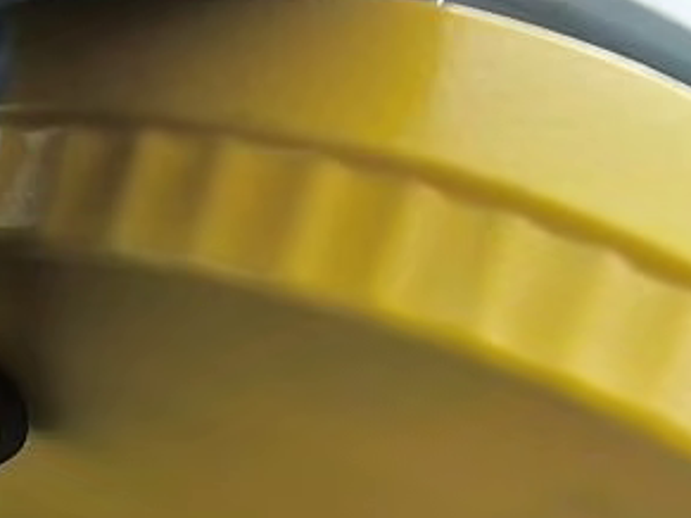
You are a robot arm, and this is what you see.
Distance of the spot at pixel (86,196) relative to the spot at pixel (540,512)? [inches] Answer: 2.9 in
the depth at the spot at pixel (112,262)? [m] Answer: 0.076 m
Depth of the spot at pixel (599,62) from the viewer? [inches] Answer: 3.5 in
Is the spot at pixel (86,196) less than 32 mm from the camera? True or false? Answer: false
